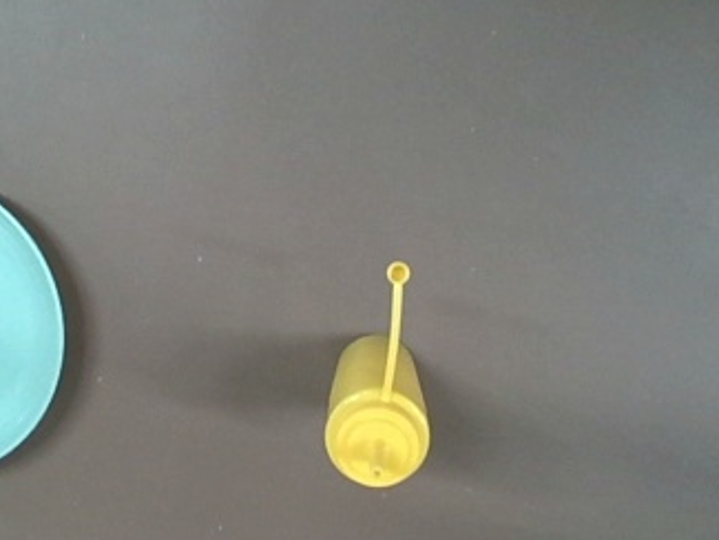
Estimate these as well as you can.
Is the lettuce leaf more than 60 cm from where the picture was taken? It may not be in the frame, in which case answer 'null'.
null
What's the 3D distance the point at 470,71 to the bottle at 381,417 in cm? It may not be in the frame, in which case answer 'null'.
22.8 cm
How far off is the point at 441,56 from the point at 80,308 in cm?
26.6 cm
